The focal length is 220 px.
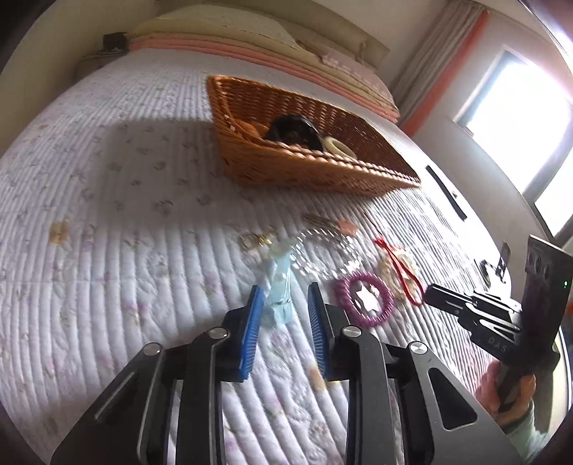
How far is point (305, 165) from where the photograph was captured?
6.57 inches

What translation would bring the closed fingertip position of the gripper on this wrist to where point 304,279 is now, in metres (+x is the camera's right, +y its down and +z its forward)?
(0.014, -0.003, 0.034)

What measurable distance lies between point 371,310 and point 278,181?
0.461ft

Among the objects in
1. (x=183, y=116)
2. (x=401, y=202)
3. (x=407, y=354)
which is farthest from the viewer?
(x=401, y=202)

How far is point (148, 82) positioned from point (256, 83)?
0.815 ft

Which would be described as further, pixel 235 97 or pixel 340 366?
pixel 235 97

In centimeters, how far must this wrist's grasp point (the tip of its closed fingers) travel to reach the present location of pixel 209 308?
4.7

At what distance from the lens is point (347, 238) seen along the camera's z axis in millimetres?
215

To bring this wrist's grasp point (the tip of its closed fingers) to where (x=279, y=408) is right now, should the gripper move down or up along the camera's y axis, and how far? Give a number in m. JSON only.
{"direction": "down", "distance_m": 0.063}

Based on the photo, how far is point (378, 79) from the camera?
119.5cm

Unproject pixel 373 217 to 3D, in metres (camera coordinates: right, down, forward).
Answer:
(0.111, -0.025, 0.266)

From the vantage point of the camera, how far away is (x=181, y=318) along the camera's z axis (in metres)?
0.110

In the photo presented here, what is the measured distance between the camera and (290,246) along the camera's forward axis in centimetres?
17.9

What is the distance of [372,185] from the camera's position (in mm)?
255

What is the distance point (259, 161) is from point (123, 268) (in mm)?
121

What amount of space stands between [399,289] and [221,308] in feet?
0.581

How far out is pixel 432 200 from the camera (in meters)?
0.478

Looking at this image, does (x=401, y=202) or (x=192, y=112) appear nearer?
(x=192, y=112)

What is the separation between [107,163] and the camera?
14.6 cm

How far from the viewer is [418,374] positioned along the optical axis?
5.0 centimetres

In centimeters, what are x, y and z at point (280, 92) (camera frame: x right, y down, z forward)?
(-0.8, -20.5, 26.4)

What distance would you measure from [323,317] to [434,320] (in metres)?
0.201

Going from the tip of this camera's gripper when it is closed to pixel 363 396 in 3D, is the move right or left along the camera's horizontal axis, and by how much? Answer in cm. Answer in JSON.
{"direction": "right", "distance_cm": 2.1}

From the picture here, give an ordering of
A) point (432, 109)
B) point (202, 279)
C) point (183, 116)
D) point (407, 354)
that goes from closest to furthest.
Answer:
point (407, 354)
point (202, 279)
point (183, 116)
point (432, 109)

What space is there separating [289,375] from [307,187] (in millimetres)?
181

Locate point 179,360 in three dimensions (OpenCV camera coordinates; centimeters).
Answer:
(-4.1, 4.7, 6.7)

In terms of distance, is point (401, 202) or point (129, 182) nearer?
point (129, 182)
